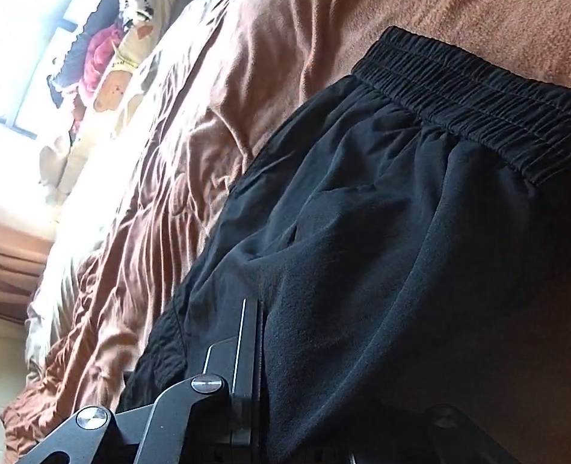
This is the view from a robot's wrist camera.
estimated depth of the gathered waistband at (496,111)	0.14 metres
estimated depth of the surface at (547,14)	0.15 metres
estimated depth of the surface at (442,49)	0.18 metres
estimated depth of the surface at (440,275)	0.10 metres
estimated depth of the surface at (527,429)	0.11 metres
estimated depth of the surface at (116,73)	1.32 metres
